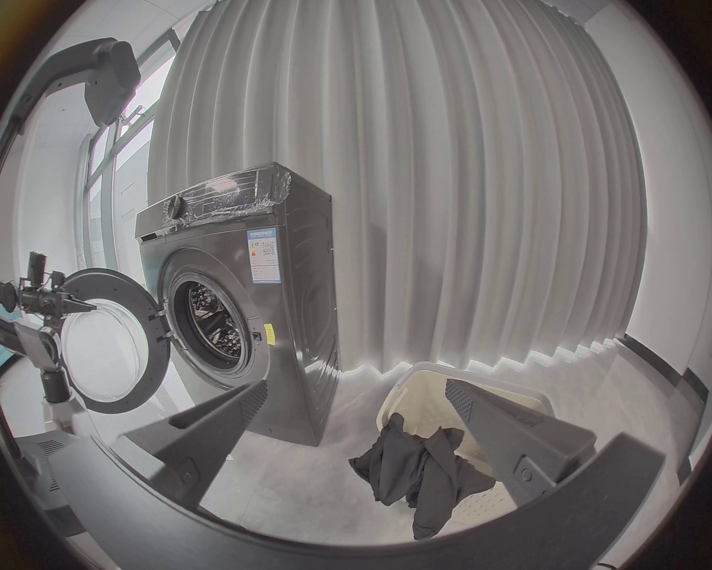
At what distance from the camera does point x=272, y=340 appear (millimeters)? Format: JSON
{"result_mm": 410}
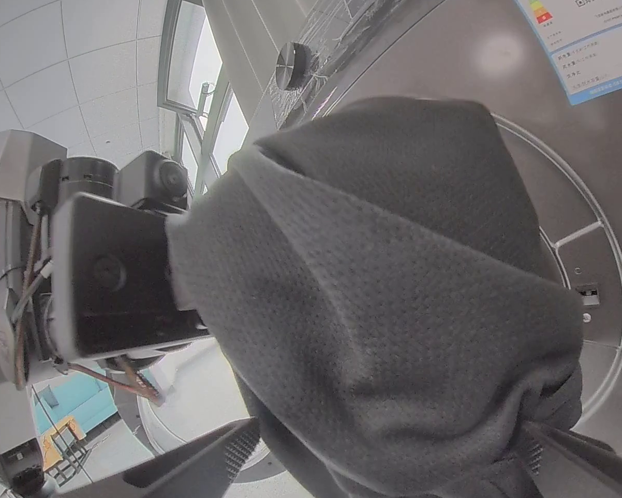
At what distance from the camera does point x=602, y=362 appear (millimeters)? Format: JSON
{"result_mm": 122}
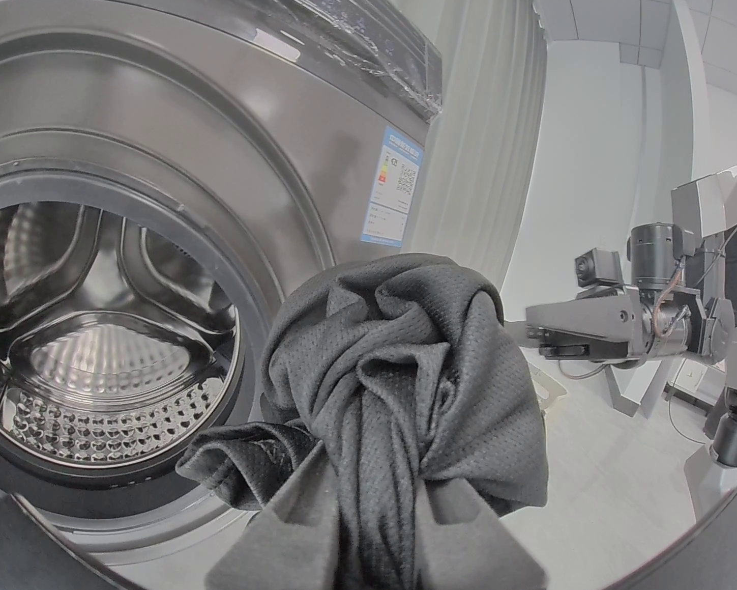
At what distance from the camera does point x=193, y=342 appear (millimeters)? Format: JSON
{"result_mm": 446}
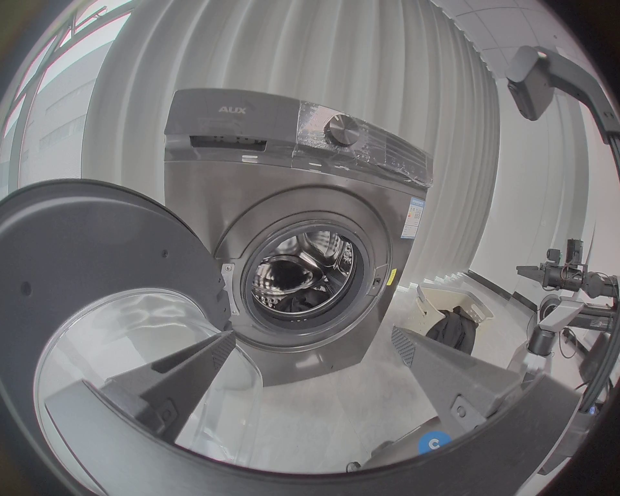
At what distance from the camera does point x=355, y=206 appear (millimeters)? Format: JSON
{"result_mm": 336}
